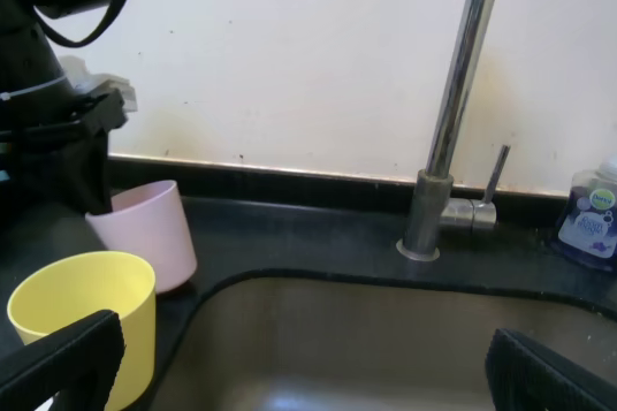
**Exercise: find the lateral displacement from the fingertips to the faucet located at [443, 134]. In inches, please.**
For the faucet located at [443, 134]: 4 inches right.

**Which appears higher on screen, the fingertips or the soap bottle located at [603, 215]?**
In the image, the soap bottle located at [603, 215] appears higher than the fingertips.

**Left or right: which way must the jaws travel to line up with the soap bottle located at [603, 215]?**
Pretty sure it's right.

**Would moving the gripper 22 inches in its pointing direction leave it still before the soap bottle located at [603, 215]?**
No

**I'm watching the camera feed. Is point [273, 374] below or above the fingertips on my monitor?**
In the picture, point [273, 374] is below the fingertips.

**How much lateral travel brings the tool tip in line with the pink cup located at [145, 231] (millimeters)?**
Something like 132 millimeters left.

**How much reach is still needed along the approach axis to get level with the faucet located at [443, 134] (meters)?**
Around 0.27 meters forward.

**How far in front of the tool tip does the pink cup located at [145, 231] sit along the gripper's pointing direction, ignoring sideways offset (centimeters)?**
Around 15 centimeters to go.

